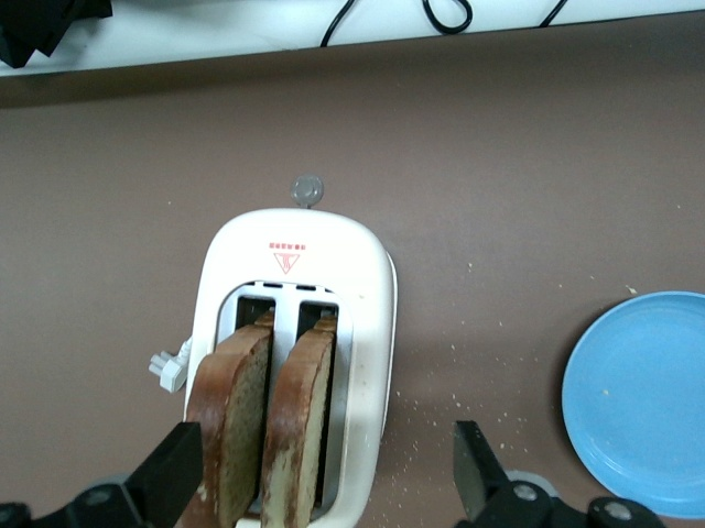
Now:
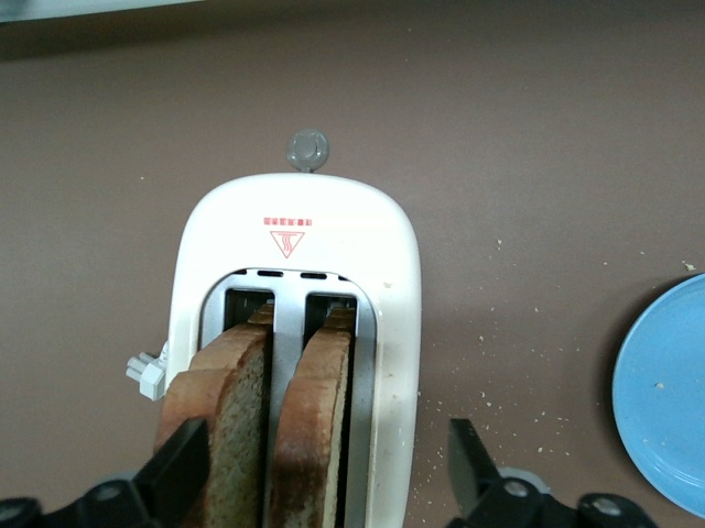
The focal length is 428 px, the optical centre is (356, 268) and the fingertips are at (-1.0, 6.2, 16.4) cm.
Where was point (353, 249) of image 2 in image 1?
[337, 267]
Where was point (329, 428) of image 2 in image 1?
[308, 395]
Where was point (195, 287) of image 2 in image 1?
[214, 295]
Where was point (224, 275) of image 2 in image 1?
[237, 285]
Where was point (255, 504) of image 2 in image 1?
[255, 467]
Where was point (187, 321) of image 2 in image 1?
[207, 321]
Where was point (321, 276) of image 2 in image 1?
[311, 288]
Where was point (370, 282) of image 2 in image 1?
[348, 294]
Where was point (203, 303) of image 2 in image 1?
[220, 306]
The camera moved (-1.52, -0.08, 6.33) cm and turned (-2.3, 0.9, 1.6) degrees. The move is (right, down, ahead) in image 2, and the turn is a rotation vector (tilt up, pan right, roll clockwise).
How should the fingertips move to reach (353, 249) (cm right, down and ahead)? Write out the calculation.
In image 1: (337, 267)
Lens distortion: small
Corrected for the turn = (337, 267) rotated by (2.3, -0.9, -1.6) degrees = (330, 250)
Parallax in x = 330 - 353 = -23 px
Pixels from centre = 330 - 356 = -26 px
Depth = (focal length * move right - pixels from centre * move ahead) / parallax = (428 * (-1.52) - (-26) * 6.33) / (-23) = (-650.56 - (-164.58)) / (-23) = -485.98 / (-23) = 21.1 cm
Right of the camera = (x - centre x) * depth / focal length = (353 - 356) * 21.1 / 428 = -0.1 cm
Down from the camera = (y - centre y) * depth / focal length = (249 - 268) * 21.1 / 428 = -0.9 cm
Offset = (right, down, depth) - fingertips = (-0.1, -0.9, 21.1) - (-1.0, 6.2, 16.4) = (0.9, -7.1, 4.7) cm
Would closing now pinch that exact spot? no
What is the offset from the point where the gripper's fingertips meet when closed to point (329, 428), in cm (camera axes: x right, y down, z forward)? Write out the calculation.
In image 1: (308, 395)
Lens distortion: small
Corrected for the turn = (308, 395) rotated by (2.3, -0.9, -1.6) degrees = (305, 378)
Parallax in y = 378 - 428 = -50 px
Pixels from centre = 378 - 268 = 110 px
Depth = (focal length * move down - pixels from centre * move ahead) / parallax = (428 * (-0.08) - 110 * 6.33) / (-50) = (-34.24 - 696.3) / (-50) = -730.54 / (-50) = 14.6 cm
Right of the camera = (x - centre x) * depth / focal length = (329 - 356) * 14.6 / 428 = -0.9 cm
Down from the camera = (y - centre y) * depth / focal length = (428 - 268) * 14.6 / 428 = 5.5 cm
Offset = (right, down, depth) - fingertips = (-0.9, 5.5, 14.6) - (-1.0, 6.2, 16.4) = (0.1, -0.7, -1.8) cm
Would closing now pinch that exact spot? yes
